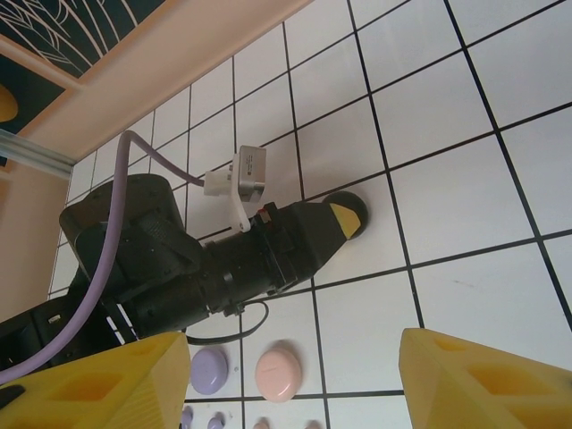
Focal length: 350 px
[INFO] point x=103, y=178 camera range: 71 centimetres
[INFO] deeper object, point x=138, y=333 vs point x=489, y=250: point x=489, y=250
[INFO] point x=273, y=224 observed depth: 28 centimetres
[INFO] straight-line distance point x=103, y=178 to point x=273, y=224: 57 centimetres
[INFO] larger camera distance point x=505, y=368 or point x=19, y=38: point x=19, y=38
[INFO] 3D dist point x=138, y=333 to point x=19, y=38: 58 centimetres
